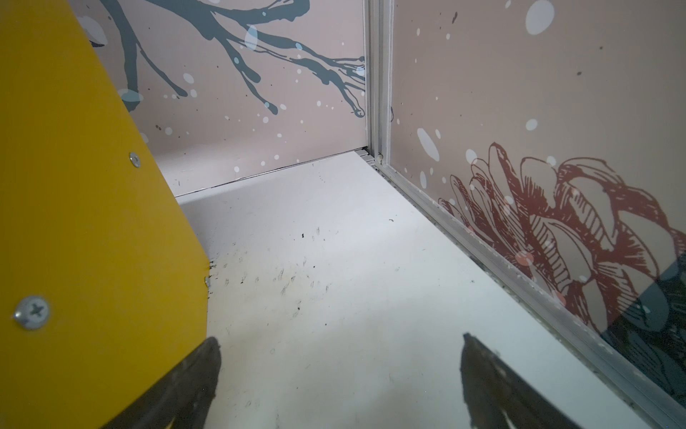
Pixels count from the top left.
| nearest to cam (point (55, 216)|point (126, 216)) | point (55, 216) |
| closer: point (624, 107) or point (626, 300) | point (624, 107) |
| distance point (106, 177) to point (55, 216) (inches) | 2.0 |
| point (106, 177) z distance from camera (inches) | 5.7 |
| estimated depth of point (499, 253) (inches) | 12.5 |
